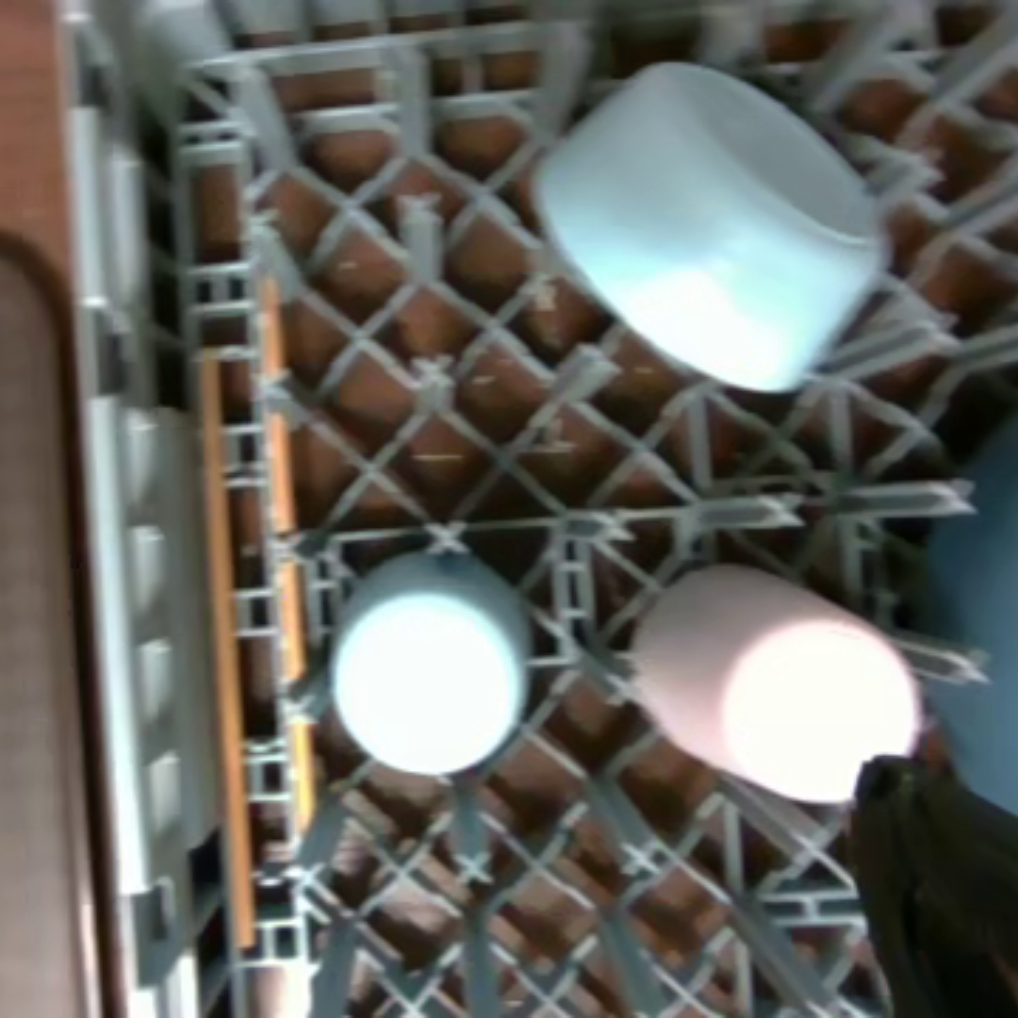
> teleop here, will the bowl @ (708, 219) fit between the pads at 20cm open? Answer yes or no.
Yes.
